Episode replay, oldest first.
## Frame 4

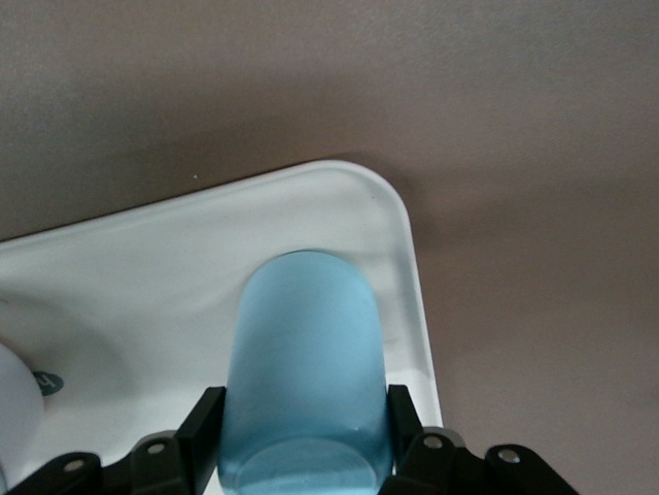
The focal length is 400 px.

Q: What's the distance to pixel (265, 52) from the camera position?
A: About 0.150 m.
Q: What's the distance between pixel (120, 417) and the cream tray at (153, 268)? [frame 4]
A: roughly 0.099 m
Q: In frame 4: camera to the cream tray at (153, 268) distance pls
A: 0.184 m.
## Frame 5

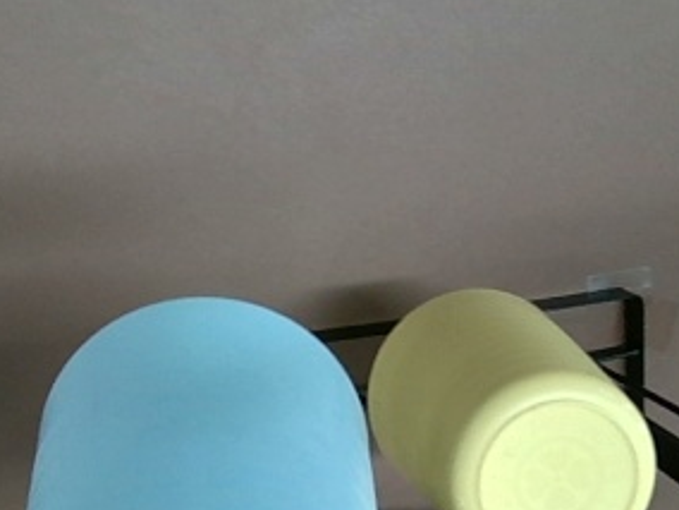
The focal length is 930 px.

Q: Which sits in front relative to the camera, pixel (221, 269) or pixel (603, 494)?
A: Pixel (603, 494).
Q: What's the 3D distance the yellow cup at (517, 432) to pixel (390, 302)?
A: roughly 0.159 m
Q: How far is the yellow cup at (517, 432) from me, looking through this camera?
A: 0.254 m, roughly.
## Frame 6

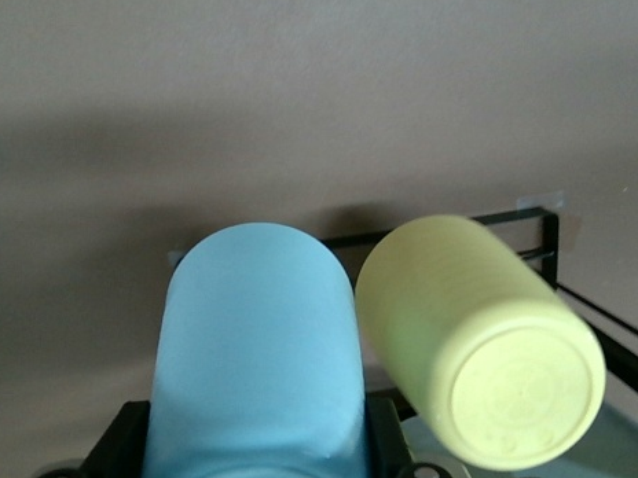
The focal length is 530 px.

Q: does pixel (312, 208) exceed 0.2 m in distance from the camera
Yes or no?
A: Yes
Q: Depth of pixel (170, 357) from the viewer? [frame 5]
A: Approximately 0.168 m.
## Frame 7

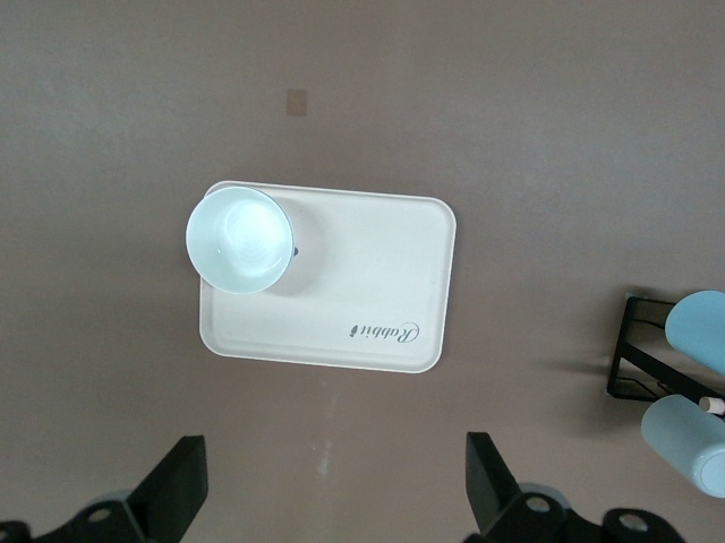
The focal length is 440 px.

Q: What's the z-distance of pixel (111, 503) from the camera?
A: 0.108 m from the camera.
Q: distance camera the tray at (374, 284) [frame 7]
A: It's about 0.546 m away.
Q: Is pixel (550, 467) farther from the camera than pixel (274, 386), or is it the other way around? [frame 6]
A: Looks like pixel (550, 467).
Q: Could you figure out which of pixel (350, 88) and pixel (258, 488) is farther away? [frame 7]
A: That's pixel (258, 488).
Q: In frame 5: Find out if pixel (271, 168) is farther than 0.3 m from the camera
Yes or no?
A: Yes
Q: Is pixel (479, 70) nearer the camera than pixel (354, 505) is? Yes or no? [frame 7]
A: Yes
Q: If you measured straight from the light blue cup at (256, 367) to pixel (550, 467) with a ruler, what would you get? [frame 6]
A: Approximately 0.170 m.
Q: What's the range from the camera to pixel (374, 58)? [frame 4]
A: It's about 0.154 m away.
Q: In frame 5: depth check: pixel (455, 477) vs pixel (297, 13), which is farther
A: Looks like pixel (297, 13).
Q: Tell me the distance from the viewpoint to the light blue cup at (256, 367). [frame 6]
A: 0.135 m, roughly.
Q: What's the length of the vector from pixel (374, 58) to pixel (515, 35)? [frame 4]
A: It comes to 0.056 m.
